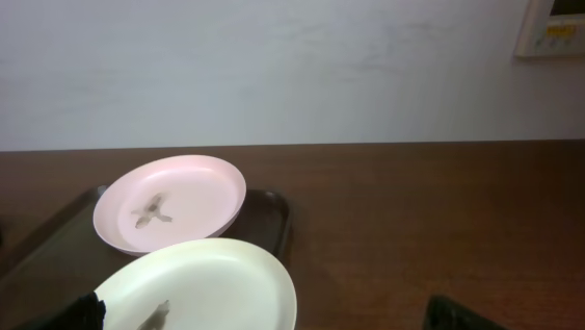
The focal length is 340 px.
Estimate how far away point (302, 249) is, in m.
0.369
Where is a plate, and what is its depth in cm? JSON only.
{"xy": [170, 204], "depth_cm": 44.7}
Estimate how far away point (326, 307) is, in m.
0.300
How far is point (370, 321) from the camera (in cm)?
28.5
